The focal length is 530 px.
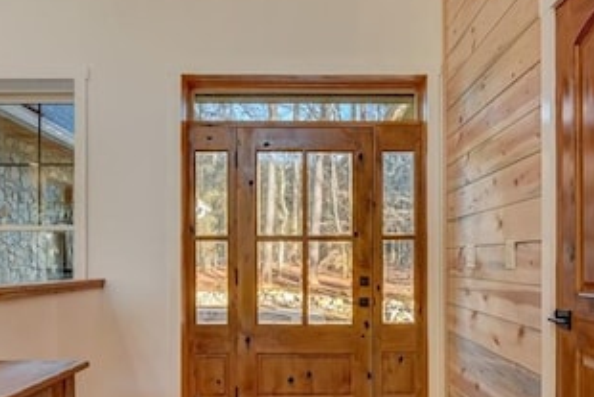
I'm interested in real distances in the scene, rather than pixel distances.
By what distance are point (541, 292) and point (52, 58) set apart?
3240 millimetres

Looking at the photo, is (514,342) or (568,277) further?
(514,342)

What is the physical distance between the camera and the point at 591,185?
1.70m

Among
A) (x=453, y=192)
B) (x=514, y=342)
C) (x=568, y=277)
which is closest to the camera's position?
(x=568, y=277)

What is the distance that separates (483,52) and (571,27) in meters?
0.97

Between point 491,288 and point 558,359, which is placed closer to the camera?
point 558,359

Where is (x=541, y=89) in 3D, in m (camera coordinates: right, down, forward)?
(0.94, -0.41, 2.06)

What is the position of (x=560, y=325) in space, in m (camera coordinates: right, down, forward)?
(0.93, 0.45, 1.79)

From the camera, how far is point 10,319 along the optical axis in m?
2.40

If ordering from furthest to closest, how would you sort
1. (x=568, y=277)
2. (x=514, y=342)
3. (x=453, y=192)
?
(x=453, y=192), (x=514, y=342), (x=568, y=277)

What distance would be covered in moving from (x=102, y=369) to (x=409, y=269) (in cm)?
210

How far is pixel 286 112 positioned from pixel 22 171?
184 cm

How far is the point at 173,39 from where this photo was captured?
3.62 meters

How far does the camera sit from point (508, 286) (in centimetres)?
232

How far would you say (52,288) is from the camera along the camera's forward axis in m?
2.79

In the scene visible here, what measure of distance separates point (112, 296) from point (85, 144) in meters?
0.99

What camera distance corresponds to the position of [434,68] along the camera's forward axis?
3.54 m

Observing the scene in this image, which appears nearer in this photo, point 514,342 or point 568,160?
point 568,160

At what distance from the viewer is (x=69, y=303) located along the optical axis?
302cm

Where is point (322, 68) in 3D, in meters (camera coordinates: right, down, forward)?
(0.18, -0.82, 3.56)

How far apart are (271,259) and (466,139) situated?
1449 mm

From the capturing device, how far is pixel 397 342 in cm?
348

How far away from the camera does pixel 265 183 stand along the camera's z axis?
3582 mm
